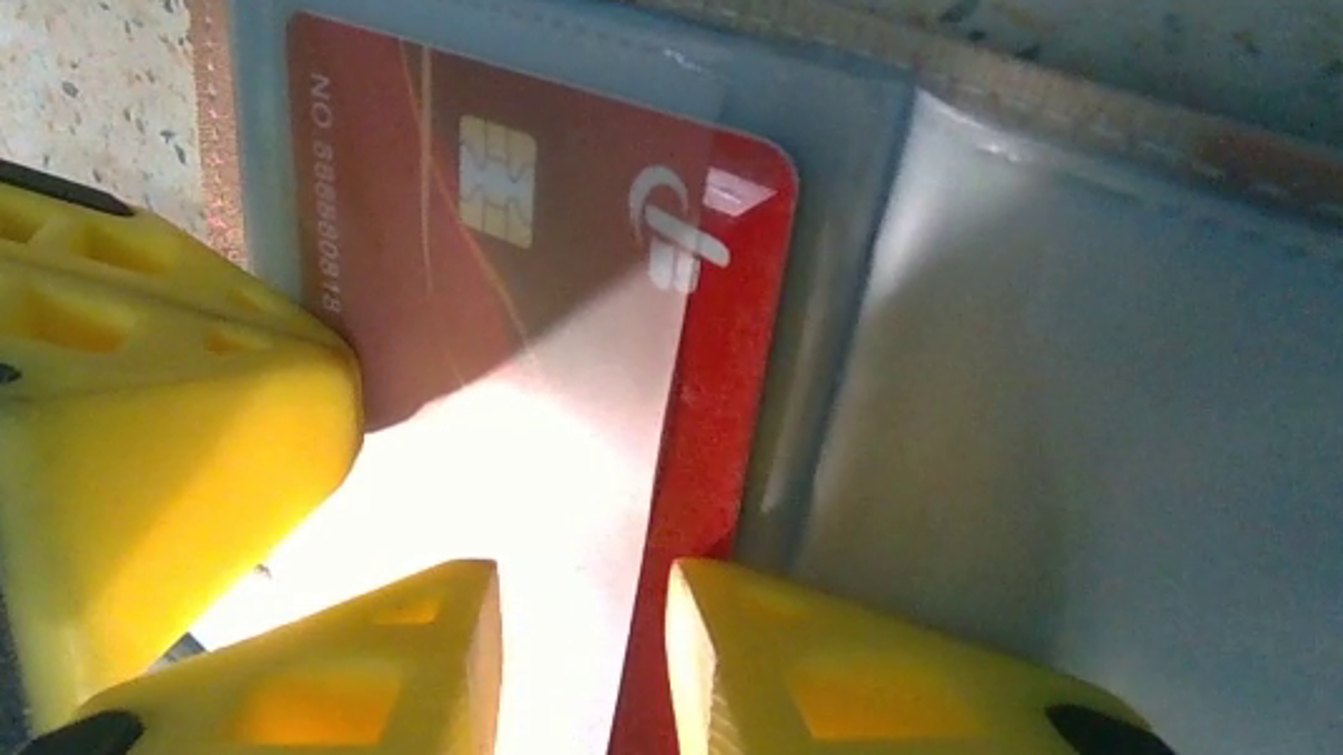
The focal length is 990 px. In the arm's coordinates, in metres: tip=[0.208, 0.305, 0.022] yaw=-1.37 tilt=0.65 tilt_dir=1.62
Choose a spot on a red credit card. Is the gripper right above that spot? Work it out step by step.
Red credit card: at (545, 259)
Going straight down, the gripper lands at: (626, 571)
Error right in the image ≈ -0.008 m
Error up in the image ≈ 0.032 m
Image right, in the arm's axes = (cos(yaw), sin(yaw)) = (cos(-1.37), sin(-1.37)) = (0.199, -0.980)
Image up, in the arm's axes = (-sin(yaw), cos(yaw)) = (0.980, 0.199)
Move = error right × image right + error up × image up = -0.008 × (0.199, -0.980) + 0.032 × (0.980, 0.199) = (0.030, 0.014) m
Target = tip + move = (0.208, 0.305) + (0.030, 0.014) = (0.238, 0.319) m
Length of the move = √(0.030² + 0.014²) = 0.033 m
Lined up (within 0.02 m)? 0.033 ≥ 0.02, so no
